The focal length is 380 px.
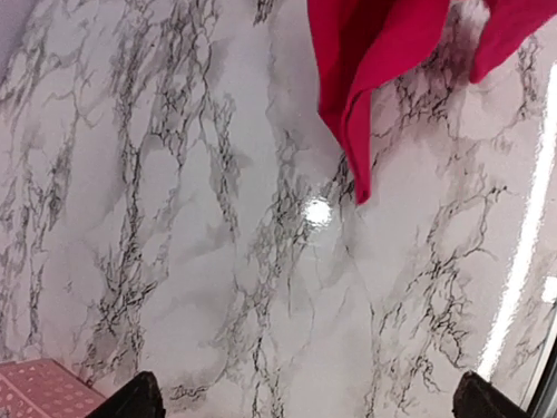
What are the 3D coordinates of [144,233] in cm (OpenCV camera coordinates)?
(-12.5, 2.3, 33.8)

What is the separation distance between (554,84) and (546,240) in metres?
0.135

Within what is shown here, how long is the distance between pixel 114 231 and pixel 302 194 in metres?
0.188

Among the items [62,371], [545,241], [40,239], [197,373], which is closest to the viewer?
[545,241]

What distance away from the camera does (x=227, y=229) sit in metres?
0.317

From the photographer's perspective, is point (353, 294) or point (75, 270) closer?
point (353, 294)

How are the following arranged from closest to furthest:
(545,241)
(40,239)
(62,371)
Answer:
(545,241)
(62,371)
(40,239)

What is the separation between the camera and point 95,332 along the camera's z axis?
34.6cm

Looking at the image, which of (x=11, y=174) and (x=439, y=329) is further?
(x=11, y=174)

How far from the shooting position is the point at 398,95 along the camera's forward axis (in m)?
0.289

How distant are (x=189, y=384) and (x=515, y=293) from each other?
28.7cm

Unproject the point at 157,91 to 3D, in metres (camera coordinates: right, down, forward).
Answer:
(-0.120, -0.114, 0.350)

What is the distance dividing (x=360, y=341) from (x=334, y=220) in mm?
98

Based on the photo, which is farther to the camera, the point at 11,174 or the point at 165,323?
the point at 11,174

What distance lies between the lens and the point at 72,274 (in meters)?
0.359

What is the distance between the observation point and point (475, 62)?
265 mm

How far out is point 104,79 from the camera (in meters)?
0.372

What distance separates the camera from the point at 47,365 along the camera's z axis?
342mm

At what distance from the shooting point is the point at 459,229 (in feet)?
0.877

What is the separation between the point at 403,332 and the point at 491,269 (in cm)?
8.5

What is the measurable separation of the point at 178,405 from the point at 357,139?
283mm

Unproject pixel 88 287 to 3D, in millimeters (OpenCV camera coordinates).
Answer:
(-195, 79, 352)

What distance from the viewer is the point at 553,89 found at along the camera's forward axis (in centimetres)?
25.3
